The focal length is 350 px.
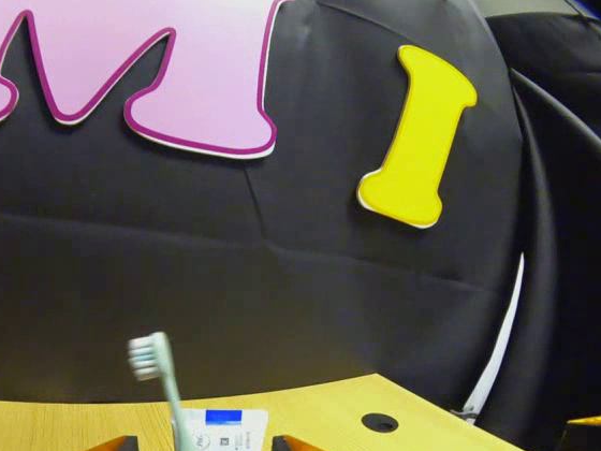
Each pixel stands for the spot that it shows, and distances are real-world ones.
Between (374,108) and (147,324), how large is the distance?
39.4 cm

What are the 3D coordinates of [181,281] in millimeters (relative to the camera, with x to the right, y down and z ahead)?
(-114, 61, 311)

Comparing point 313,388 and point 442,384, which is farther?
point 442,384

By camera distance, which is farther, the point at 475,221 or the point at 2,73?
the point at 475,221

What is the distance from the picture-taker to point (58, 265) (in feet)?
0.80

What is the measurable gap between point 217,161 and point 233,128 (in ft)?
0.13

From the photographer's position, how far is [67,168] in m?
0.23

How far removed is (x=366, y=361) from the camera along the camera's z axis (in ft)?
1.67

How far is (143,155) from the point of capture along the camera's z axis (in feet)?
0.89

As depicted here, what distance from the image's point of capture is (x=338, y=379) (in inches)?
19.28

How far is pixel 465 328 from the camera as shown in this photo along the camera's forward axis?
638 millimetres

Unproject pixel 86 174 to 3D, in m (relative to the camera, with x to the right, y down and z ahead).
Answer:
(-0.173, -0.057, 0.246)

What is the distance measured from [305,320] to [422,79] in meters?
0.43

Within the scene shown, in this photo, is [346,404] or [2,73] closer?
[2,73]

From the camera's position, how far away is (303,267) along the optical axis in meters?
0.39

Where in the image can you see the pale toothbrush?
[179,444]

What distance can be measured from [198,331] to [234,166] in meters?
0.20

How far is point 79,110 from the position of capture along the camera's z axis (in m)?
0.23
